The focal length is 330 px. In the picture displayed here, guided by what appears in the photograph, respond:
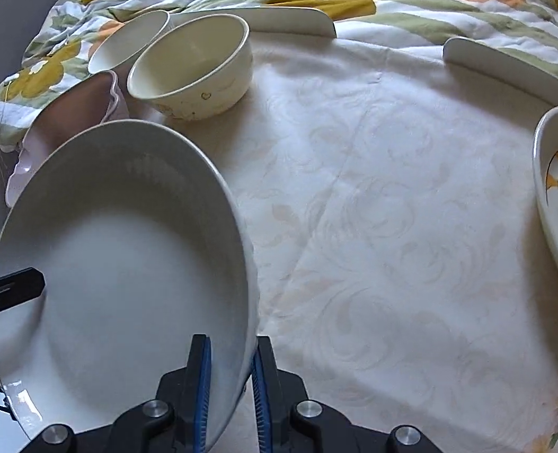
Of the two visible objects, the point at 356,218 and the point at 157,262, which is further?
the point at 356,218

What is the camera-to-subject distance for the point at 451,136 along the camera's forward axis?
0.211 metres

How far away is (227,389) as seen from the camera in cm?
9.7

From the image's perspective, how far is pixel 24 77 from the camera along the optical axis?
776 mm

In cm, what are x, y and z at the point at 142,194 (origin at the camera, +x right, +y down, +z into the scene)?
(-6.4, -1.6, 14.4)

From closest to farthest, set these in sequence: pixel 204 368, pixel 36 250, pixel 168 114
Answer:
pixel 204 368 → pixel 36 250 → pixel 168 114

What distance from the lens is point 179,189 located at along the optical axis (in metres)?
0.136

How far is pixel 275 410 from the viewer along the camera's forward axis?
72 mm

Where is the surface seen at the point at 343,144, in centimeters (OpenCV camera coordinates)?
(4.9, -6.1, 23.5)

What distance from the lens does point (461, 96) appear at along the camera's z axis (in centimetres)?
21.9

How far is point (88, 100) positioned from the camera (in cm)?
30.4

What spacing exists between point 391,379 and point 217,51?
311mm

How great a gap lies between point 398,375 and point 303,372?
5.9 cm

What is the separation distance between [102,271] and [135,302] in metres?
0.028

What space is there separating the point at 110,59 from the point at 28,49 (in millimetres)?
1027

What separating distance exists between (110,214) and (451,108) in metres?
0.247

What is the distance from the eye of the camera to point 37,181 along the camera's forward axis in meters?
0.143

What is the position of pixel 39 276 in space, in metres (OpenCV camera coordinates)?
(-0.130, 0.025, 0.142)

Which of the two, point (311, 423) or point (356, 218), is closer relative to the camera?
point (311, 423)

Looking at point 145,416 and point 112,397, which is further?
point 112,397

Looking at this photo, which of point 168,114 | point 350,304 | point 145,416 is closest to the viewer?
point 145,416

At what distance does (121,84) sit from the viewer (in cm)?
29.8

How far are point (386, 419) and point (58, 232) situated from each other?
218 mm
